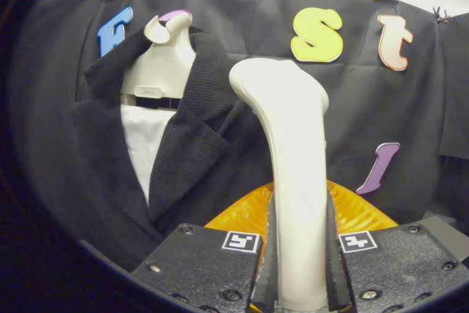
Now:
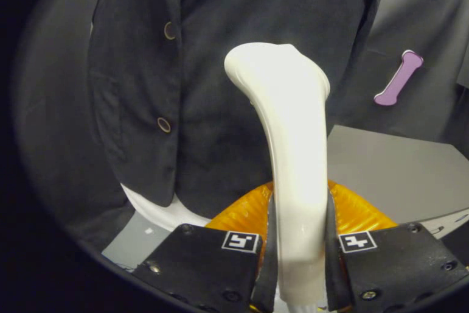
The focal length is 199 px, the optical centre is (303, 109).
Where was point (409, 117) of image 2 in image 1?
[396, 193]
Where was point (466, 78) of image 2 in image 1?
[448, 145]
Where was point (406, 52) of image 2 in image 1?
[380, 147]
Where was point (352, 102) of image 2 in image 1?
hidden
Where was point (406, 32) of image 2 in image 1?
[377, 126]
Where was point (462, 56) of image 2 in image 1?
[441, 123]
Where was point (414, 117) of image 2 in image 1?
[401, 192]
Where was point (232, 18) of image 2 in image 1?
hidden
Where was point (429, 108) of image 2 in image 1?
[415, 182]
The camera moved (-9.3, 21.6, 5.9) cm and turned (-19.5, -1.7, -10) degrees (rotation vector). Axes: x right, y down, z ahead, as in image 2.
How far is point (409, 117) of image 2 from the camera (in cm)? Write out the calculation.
In image 1: (396, 193)
Lens distortion: too large to triangulate
Estimated depth ≈ 85.8 cm
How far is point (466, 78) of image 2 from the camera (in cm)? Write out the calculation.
In image 1: (448, 145)
Lens distortion: too large to triangulate
Estimated depth ≈ 65.4 cm
